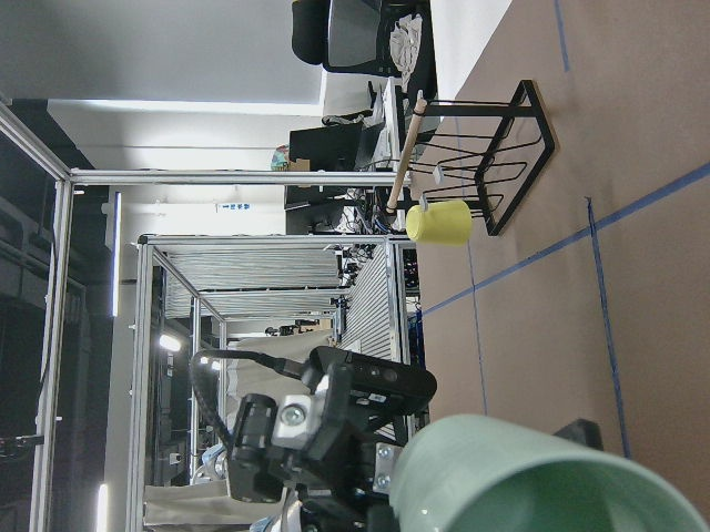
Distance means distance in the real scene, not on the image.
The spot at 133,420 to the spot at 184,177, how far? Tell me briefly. Around 0.9 m.
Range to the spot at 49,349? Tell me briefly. About 1.2 m.
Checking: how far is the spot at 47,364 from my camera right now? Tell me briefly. Around 1.2 m.
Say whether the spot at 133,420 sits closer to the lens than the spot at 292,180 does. No
